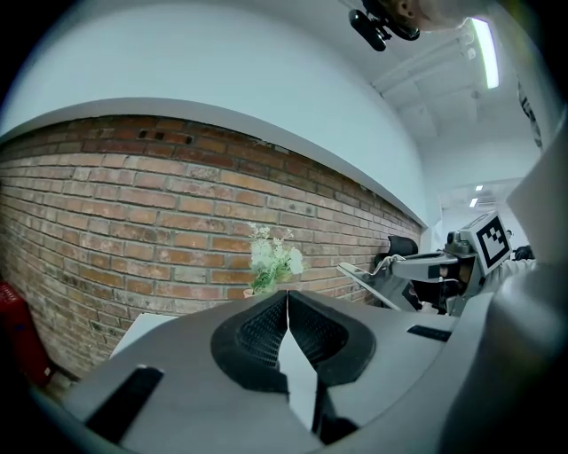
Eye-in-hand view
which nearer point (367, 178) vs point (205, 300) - Point (205, 300).
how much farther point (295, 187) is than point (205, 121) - 212 mm.
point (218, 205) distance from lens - 422 mm.
